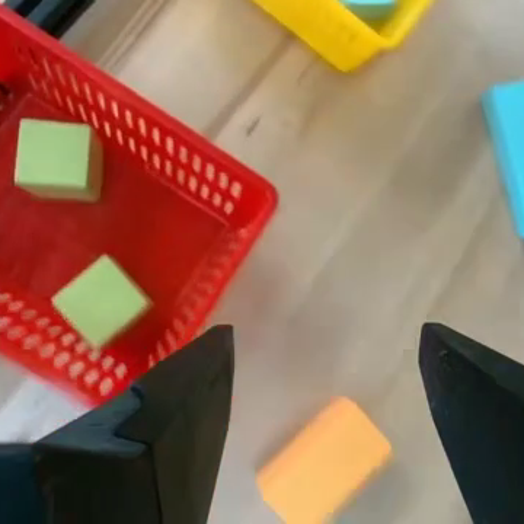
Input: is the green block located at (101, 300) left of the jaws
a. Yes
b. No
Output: a. Yes
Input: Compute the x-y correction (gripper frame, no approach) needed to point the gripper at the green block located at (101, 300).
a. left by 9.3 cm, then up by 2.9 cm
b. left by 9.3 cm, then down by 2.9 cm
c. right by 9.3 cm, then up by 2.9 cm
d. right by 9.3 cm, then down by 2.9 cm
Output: b. left by 9.3 cm, then down by 2.9 cm
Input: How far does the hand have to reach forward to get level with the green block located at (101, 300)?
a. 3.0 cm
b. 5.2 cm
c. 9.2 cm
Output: c. 9.2 cm
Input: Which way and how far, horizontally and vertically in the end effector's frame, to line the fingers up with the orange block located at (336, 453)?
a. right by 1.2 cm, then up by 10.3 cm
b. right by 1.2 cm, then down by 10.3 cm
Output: b. right by 1.2 cm, then down by 10.3 cm
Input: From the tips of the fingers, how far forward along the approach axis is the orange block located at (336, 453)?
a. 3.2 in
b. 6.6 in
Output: a. 3.2 in
